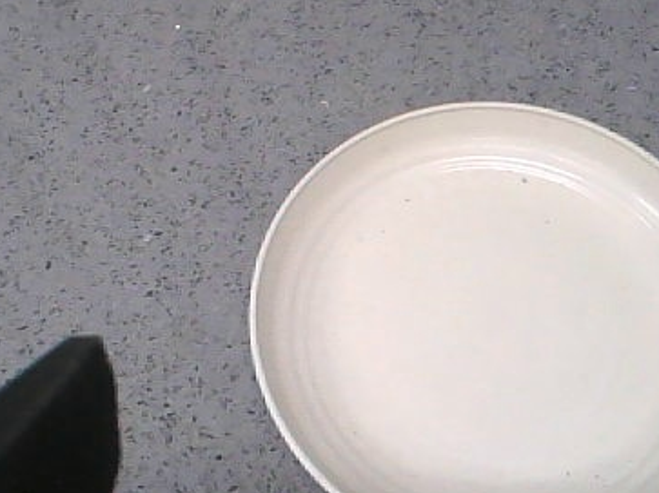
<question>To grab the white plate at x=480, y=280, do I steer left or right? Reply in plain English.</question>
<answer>In this image, the white plate at x=480, y=280 sits on the gripper's right.</answer>
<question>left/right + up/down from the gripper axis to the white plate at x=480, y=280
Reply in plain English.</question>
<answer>The in-plane displacement from the gripper axis to the white plate at x=480, y=280 amounts to 4.1 centimeters right and 11.4 centimeters down.</answer>
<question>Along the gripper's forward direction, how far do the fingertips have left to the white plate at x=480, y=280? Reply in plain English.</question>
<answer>The fingertips would draw level with the white plate at x=480, y=280 after a forward move of 23.3 centimeters.</answer>
